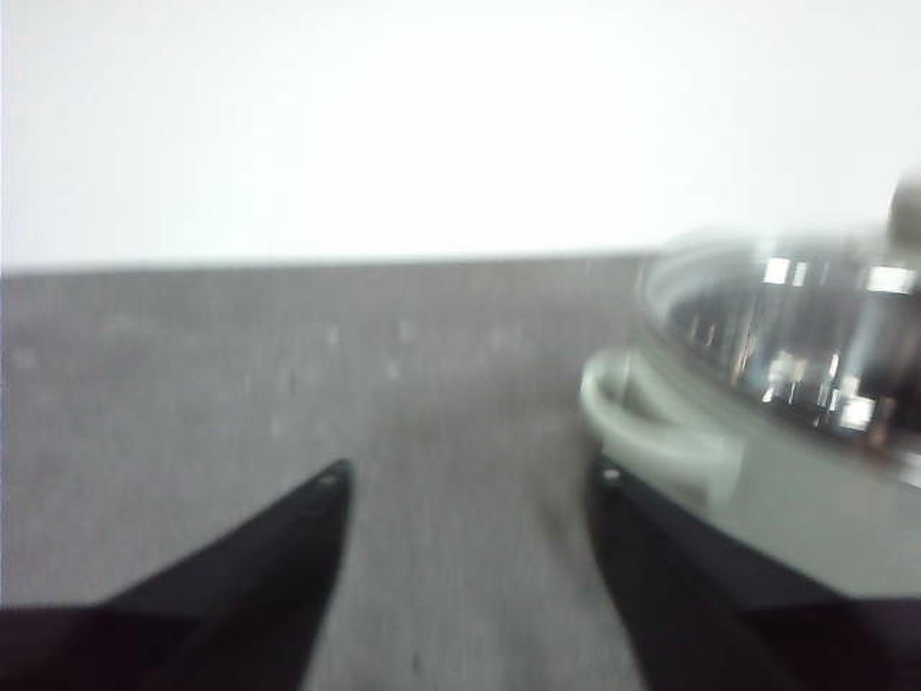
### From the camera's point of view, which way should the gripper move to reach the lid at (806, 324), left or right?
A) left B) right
B

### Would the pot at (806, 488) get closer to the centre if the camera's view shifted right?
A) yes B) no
A

